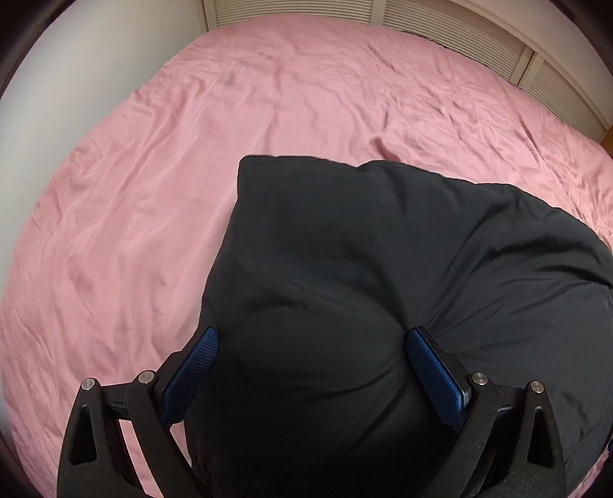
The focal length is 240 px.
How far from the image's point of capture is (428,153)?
9.43 inches

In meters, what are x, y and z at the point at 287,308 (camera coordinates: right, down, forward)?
(-0.012, 0.024, 0.115)

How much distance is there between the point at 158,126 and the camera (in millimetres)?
235

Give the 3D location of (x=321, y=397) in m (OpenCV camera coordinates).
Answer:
(0.004, 0.066, 0.099)

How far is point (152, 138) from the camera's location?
22.4cm

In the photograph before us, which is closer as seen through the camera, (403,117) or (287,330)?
(287,330)

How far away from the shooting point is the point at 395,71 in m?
0.358

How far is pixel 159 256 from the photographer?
163 millimetres

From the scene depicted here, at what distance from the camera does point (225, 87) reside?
0.283 m

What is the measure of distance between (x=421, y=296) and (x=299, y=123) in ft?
0.760

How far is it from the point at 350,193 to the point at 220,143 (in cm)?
18.0

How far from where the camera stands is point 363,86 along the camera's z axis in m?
0.307

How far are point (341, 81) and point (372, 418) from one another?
43.1 cm

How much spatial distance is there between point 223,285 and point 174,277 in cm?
7.1

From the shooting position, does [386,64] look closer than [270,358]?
No

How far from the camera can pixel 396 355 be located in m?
0.107

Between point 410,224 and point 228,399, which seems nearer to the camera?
point 228,399

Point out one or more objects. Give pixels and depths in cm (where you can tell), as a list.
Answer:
- white wall [77,57]
- large black padded jacket [383,268]: 11.4 cm
- pink bed sheet [153,153]: 21.3 cm
